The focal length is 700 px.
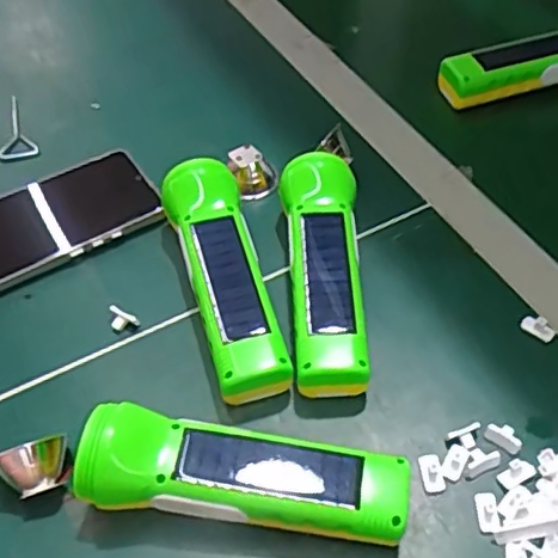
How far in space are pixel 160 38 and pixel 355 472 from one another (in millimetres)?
571

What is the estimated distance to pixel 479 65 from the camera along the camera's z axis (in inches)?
23.35

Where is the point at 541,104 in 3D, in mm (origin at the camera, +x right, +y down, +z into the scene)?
(239, -158, 625)

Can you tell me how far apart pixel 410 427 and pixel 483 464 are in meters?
0.045

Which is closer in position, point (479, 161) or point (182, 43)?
point (479, 161)

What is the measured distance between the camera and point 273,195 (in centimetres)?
52.5

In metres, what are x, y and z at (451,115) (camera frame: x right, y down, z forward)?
(0.154, -0.146, 0.620)

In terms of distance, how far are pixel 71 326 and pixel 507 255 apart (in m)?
0.292

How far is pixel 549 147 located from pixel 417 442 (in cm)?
39.3

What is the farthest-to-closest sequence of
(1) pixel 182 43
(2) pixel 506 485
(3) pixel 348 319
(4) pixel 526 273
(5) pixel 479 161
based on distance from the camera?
(1) pixel 182 43
(5) pixel 479 161
(4) pixel 526 273
(3) pixel 348 319
(2) pixel 506 485

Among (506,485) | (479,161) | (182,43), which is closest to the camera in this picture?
(506,485)

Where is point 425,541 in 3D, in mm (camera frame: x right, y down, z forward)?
(77, 137, 360)

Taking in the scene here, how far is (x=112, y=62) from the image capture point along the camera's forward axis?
2.363 feet

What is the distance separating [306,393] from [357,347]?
43mm

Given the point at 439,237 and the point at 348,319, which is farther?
the point at 439,237

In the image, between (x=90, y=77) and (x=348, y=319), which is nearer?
(x=348, y=319)

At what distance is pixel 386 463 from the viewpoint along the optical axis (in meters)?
0.355

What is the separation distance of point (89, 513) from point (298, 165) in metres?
0.248

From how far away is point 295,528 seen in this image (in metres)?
0.348

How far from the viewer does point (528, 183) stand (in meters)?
0.693

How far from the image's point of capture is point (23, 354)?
0.434 m

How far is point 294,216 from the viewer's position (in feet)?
1.514

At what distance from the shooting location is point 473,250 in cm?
48.9
